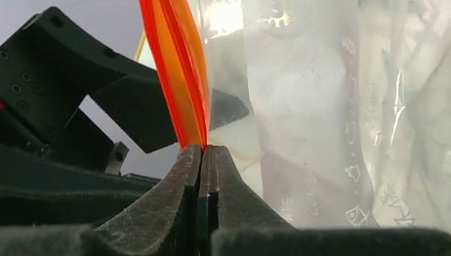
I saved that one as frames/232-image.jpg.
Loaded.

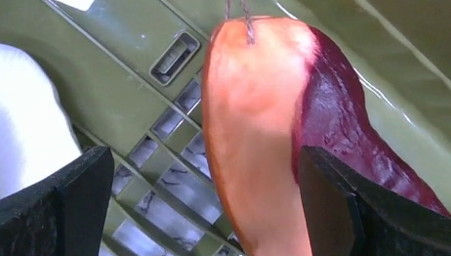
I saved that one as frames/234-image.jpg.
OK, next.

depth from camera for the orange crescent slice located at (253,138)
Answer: Around 14.9cm
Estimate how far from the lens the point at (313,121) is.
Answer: Around 15.2cm
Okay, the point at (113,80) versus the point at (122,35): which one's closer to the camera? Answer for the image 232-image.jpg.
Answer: The point at (113,80)
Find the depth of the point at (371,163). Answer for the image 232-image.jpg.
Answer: Around 39.7cm
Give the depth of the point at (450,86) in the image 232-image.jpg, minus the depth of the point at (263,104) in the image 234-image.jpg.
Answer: 20.5cm
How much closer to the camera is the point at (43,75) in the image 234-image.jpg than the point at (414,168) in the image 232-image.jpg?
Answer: 21.4cm
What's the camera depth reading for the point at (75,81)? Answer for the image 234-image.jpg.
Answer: Around 17.4cm
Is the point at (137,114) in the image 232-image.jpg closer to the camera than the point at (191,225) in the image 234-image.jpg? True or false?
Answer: False
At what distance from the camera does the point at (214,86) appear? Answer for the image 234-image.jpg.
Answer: Around 14.5cm
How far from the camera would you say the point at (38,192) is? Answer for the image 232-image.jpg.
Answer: Around 16.1cm
